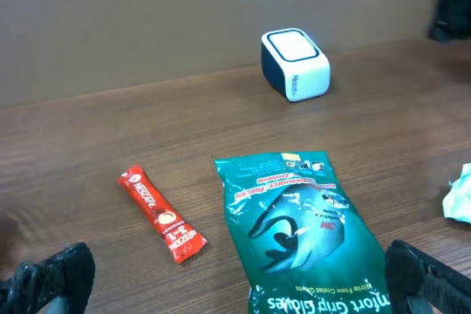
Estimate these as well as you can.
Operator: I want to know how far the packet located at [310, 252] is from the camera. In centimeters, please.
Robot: Around 24.2 centimeters.
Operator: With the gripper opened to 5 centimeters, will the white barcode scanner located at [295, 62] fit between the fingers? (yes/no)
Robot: No.
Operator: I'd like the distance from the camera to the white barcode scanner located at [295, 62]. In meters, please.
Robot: Around 0.467 meters.
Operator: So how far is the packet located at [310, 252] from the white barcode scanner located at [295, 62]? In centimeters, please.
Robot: Around 33.0 centimeters.
